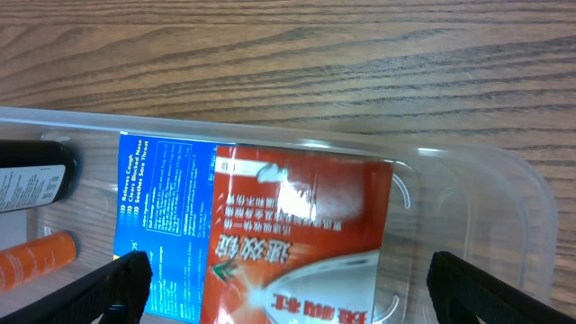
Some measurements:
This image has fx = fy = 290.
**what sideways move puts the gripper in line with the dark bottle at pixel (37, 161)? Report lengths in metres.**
0.175 m left

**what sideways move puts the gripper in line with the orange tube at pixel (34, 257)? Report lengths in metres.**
0.182 m left

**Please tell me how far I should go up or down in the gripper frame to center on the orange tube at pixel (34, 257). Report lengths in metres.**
0.079 m down

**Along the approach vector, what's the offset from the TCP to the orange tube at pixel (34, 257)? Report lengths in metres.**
0.088 m

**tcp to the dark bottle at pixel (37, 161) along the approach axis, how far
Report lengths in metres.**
0.111 m

